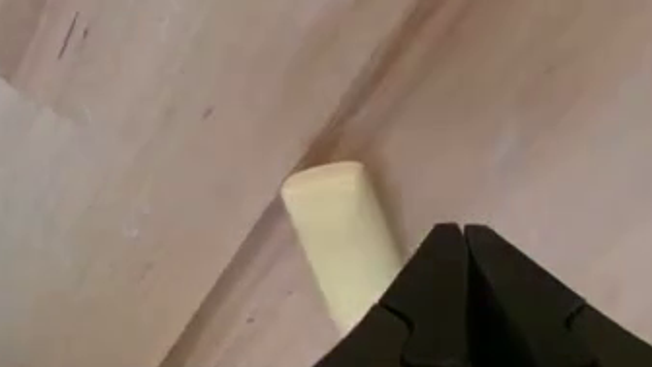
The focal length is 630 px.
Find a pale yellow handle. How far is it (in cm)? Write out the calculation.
Location: (330, 200)
Edges: (306, 259), (387, 224)
Apparent size = √((387 − 306)² + (259 − 224)²) = 88 px
Physical size ≈ 2.0 cm
Distance = focal length × physical size ÷ apparent size = 630 × 2.0 ÷ 88 = 14.3 cm
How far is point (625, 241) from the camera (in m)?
0.148
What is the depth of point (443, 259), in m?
0.089
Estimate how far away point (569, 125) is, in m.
0.139
